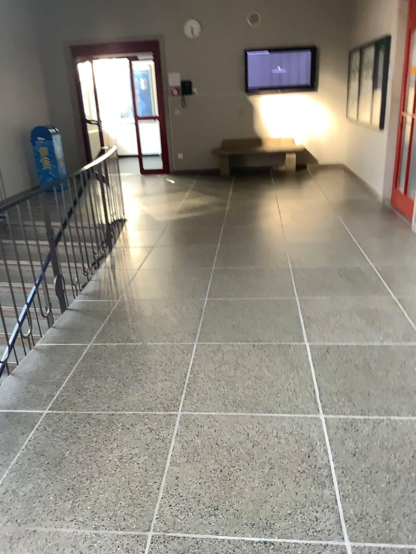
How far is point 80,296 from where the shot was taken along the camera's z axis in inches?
144

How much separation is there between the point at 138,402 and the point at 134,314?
1058 millimetres

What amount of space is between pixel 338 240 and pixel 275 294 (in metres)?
1.46

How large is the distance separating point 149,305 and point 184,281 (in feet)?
1.62

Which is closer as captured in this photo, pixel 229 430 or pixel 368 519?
pixel 368 519

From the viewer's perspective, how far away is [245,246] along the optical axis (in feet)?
15.2

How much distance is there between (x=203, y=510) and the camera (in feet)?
5.72

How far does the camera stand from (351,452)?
1981 mm

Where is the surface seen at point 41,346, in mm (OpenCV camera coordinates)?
(-1076, 455, 2971)

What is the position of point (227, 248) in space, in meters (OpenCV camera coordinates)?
(0.19, -0.26, 4.61)

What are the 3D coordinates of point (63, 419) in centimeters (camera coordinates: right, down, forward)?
(-72, 72, 229)

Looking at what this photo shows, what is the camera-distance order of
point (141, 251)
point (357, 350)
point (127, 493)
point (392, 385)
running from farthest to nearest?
point (141, 251) > point (357, 350) > point (392, 385) > point (127, 493)

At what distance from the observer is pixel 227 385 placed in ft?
8.18

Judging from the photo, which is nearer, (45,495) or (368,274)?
(45,495)

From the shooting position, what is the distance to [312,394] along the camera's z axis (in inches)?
93.7

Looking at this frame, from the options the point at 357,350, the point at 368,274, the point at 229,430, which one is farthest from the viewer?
the point at 368,274

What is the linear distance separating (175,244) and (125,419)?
9.00ft

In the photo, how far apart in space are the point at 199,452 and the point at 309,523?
0.56 meters

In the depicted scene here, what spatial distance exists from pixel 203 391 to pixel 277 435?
0.49 metres

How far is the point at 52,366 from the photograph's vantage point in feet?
9.07

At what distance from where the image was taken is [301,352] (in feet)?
9.02

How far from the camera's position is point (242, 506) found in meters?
1.75
